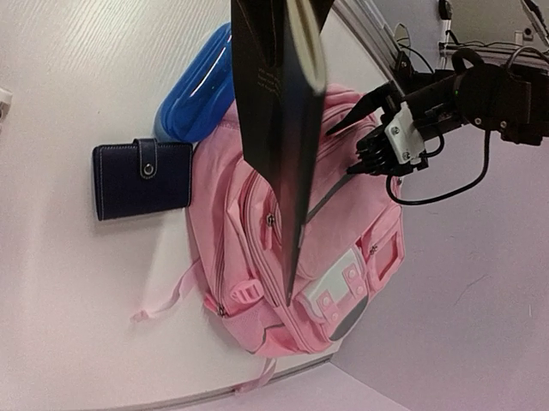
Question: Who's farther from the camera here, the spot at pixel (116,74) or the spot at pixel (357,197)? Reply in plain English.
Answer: Of the spot at pixel (116,74) and the spot at pixel (357,197), the more remote from the camera is the spot at pixel (357,197).

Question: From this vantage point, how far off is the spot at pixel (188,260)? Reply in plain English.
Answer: The camera sees the spot at pixel (188,260) at a depth of 36.2 cm.

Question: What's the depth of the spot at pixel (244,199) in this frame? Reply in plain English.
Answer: The spot at pixel (244,199) is at a depth of 31.5 cm.

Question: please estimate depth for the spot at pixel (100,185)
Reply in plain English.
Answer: The camera sees the spot at pixel (100,185) at a depth of 24.7 cm.

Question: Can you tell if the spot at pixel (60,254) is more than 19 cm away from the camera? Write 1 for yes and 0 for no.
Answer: 1

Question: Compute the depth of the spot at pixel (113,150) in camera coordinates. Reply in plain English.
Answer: The camera's distance to the spot at pixel (113,150) comes out to 24.8 cm.

